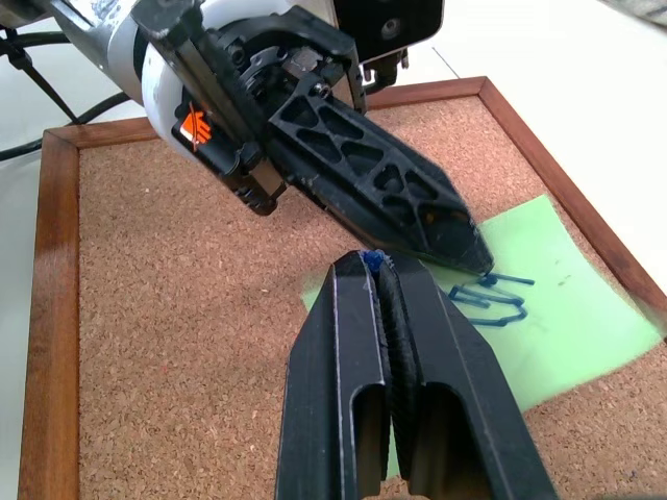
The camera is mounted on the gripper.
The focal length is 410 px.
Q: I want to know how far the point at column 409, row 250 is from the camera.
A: 0.112 m
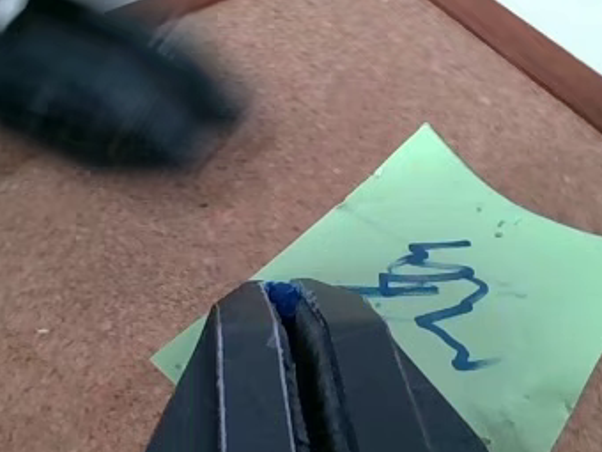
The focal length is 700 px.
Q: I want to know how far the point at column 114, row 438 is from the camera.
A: 0.166 m
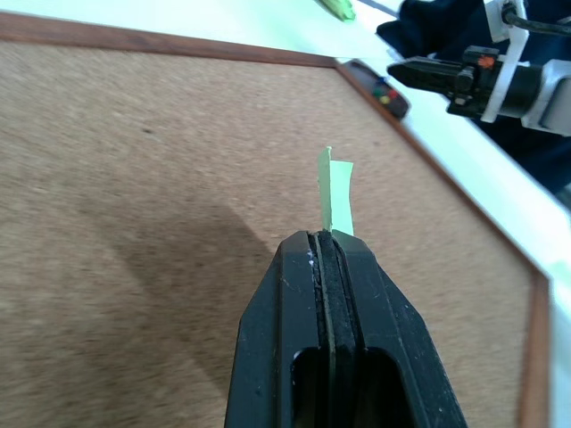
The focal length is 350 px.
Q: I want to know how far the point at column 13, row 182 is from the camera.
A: 0.104 m
